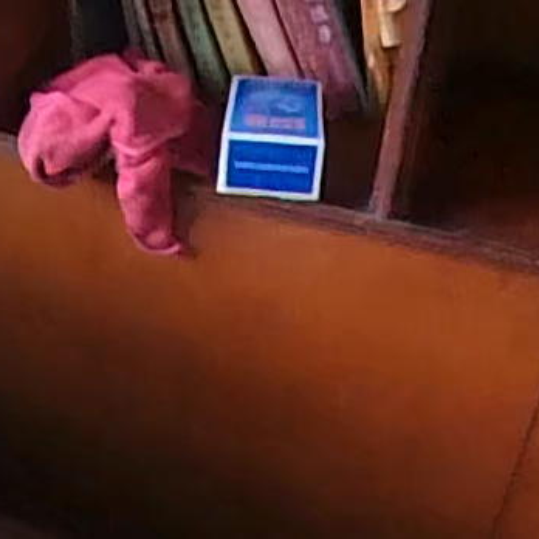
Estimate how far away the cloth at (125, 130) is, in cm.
62.1
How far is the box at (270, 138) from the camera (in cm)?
60.5
